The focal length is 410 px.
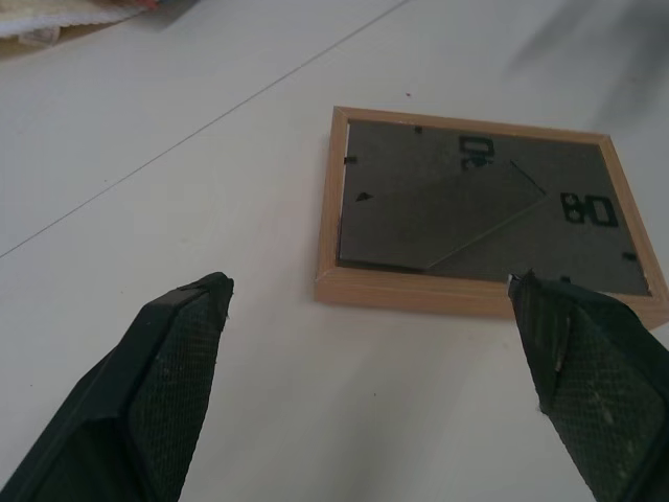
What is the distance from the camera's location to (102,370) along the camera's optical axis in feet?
0.20

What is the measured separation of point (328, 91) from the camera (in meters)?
0.29

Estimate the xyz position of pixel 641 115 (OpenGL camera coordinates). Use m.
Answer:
(0.216, 0.097, -0.289)

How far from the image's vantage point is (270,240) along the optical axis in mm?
224

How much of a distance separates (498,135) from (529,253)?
0.08 meters

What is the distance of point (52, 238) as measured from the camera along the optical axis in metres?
0.22

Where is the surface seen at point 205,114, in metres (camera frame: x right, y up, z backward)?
(-0.085, 0.092, -0.272)

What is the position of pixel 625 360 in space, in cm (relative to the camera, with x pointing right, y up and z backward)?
(4.5, -1.6, -6.3)

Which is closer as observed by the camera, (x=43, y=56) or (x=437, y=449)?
(x=437, y=449)

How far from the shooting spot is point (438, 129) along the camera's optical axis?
0.23m

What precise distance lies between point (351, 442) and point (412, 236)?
0.308ft

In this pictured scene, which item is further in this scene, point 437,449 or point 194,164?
point 194,164

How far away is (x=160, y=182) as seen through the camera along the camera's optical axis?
24.3 cm

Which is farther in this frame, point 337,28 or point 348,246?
point 337,28

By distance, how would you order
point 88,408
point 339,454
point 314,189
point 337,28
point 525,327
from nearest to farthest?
point 88,408, point 525,327, point 339,454, point 314,189, point 337,28

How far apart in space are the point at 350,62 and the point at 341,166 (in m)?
0.13

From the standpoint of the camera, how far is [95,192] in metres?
0.24

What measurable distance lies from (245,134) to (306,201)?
6.7cm

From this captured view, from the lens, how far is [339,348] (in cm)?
19.5

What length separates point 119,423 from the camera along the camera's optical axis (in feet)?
0.18

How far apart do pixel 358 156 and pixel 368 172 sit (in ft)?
0.04

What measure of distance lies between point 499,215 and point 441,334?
0.210ft

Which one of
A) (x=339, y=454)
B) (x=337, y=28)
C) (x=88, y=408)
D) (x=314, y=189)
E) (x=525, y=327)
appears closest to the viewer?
(x=88, y=408)
